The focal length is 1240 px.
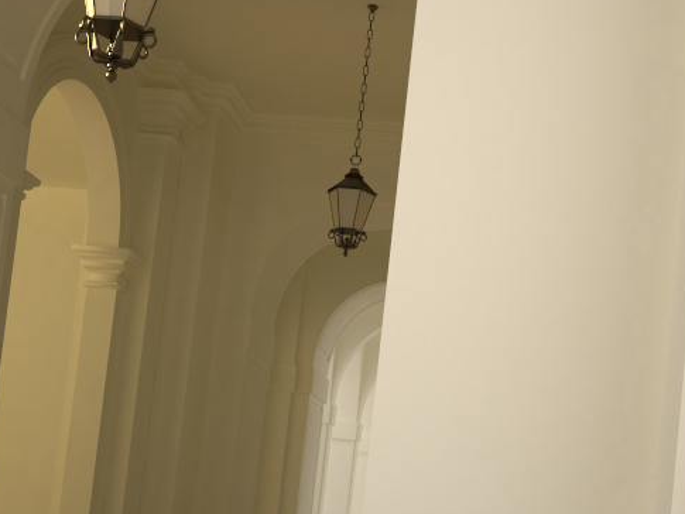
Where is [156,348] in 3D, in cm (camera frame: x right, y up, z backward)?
(-221, -109, -1480)

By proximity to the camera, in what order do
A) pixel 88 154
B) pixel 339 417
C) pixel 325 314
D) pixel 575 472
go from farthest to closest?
1. pixel 339 417
2. pixel 325 314
3. pixel 88 154
4. pixel 575 472

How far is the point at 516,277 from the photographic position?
7.94ft

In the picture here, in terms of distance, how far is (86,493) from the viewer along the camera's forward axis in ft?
44.8

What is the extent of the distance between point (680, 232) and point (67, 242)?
19921mm

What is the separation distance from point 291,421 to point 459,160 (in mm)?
17963

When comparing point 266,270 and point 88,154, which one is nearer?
point 88,154

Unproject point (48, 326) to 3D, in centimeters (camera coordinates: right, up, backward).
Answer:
(-497, -120, -2124)

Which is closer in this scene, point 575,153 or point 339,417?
point 575,153

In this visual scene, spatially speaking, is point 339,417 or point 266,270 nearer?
point 266,270

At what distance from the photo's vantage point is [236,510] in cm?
1595

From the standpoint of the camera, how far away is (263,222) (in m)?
16.3

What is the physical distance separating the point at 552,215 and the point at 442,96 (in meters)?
0.33

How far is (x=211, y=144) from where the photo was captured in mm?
15589

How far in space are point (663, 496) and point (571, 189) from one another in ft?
2.16

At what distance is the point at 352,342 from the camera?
1013 inches

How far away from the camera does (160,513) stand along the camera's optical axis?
1460cm

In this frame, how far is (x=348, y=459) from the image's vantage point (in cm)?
2895

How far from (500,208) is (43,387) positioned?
1945 cm

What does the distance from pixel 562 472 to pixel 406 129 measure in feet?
2.46

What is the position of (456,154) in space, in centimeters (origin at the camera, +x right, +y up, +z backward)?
(23, 20, -250)

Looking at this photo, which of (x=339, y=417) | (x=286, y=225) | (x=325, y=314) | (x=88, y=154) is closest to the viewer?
(x=88, y=154)

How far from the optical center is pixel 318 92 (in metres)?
15.4
